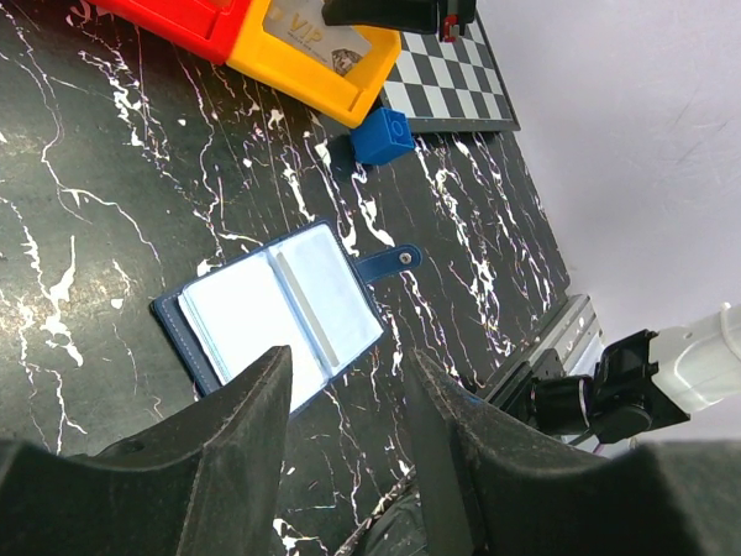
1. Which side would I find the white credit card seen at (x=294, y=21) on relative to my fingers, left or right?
Left
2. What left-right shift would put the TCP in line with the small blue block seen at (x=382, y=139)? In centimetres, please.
2.5 centimetres to the right
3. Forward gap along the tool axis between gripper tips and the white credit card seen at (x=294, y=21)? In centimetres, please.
~28.3 centimetres
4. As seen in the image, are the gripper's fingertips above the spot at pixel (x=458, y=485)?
Yes
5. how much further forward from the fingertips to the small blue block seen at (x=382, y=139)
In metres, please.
~0.271 metres
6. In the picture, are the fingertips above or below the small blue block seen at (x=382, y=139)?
Below
